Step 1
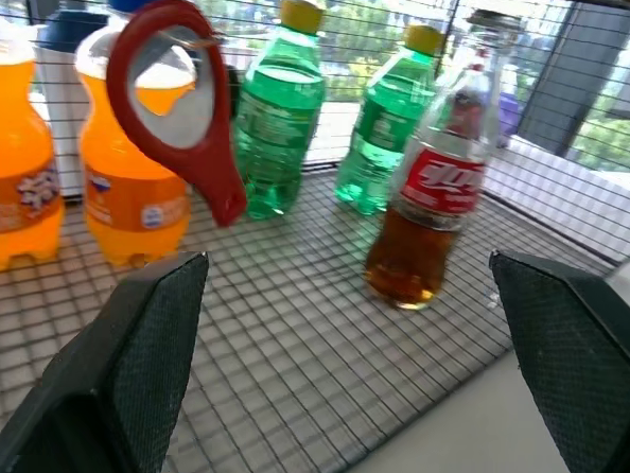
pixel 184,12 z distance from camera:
135 millimetres.
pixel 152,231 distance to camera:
246 millimetres.
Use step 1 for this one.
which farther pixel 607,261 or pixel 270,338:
Pixel 607,261.
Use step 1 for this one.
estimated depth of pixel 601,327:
65 millimetres.
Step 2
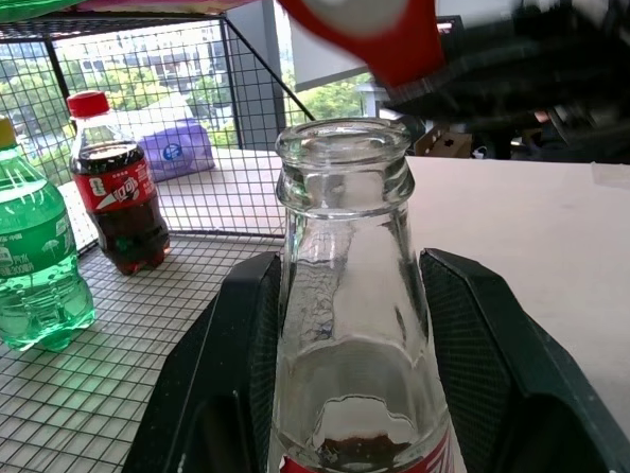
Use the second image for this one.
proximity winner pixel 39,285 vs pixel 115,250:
Pixel 39,285.
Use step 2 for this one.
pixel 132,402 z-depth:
245 millimetres.
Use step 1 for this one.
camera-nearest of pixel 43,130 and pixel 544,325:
Pixel 544,325.
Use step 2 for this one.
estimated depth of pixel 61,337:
286 millimetres.
